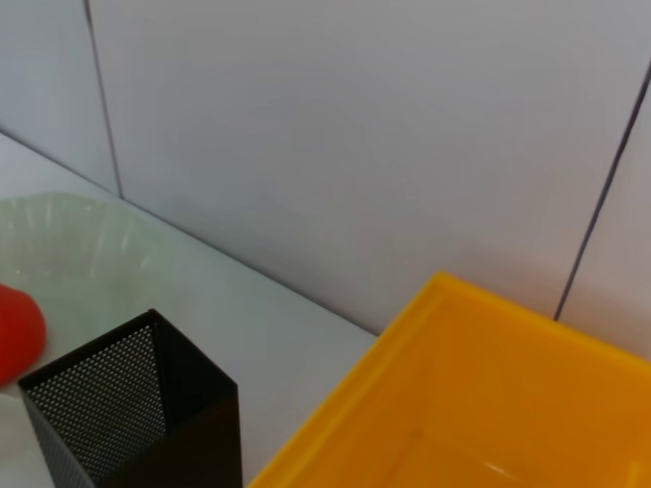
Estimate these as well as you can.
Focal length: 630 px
<question>What's the distance to the spot at (x=191, y=119) from the camera position?
A. 48.3 centimetres
B. 27.8 centimetres</question>
<answer>A</answer>
<question>please estimate depth for the spot at (x=456, y=99)
A. 34.1 centimetres
B. 17.0 centimetres</question>
<answer>A</answer>
<question>From the camera, how far is the spot at (x=525, y=424)?
A. 71.4 centimetres
B. 36.0 centimetres</question>
<answer>B</answer>
<question>Is the spot at (x=434, y=356) or the spot at (x=642, y=78) the nearer one?
A. the spot at (x=434, y=356)
B. the spot at (x=642, y=78)</question>
<answer>B</answer>
<question>The spot at (x=31, y=358) or the spot at (x=5, y=36), farther from camera?
A. the spot at (x=31, y=358)
B. the spot at (x=5, y=36)</question>
<answer>B</answer>
